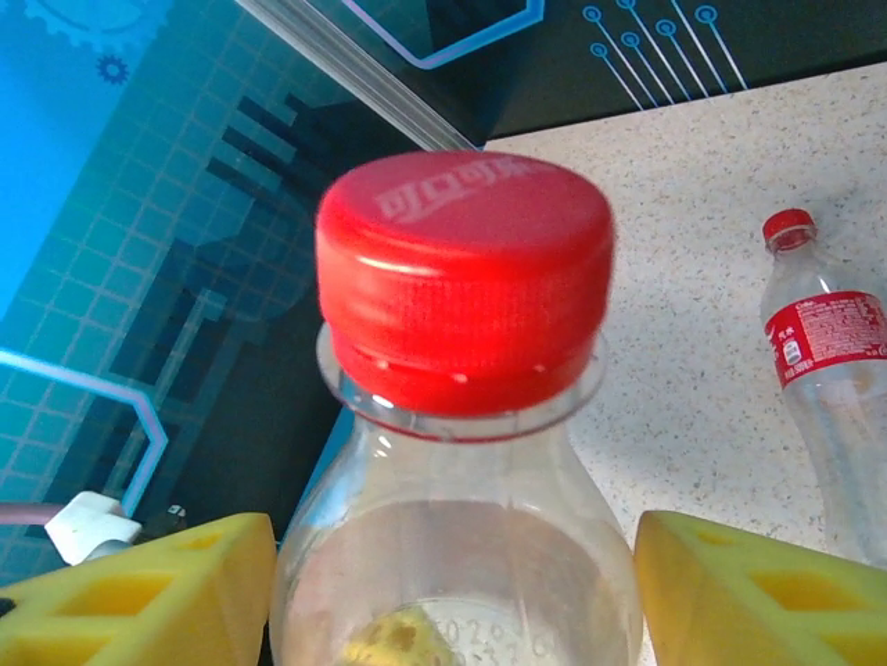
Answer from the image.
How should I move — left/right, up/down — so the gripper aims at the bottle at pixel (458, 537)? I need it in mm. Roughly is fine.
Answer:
Right 0 millimeters, then up 14 millimeters.
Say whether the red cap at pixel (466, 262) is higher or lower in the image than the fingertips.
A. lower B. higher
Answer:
B
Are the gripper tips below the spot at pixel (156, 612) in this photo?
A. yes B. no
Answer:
B
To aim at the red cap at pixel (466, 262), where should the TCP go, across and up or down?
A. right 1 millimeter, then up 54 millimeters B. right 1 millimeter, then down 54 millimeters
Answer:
A
